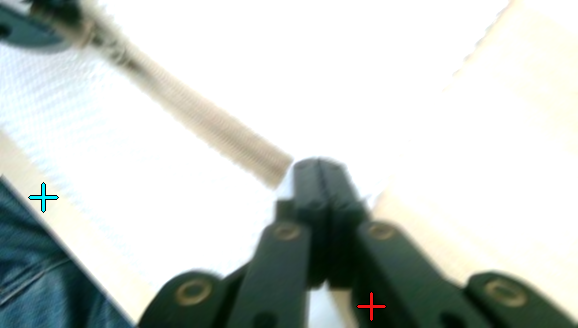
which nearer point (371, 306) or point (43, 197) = point (371, 306)
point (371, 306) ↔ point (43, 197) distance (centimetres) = 15.2
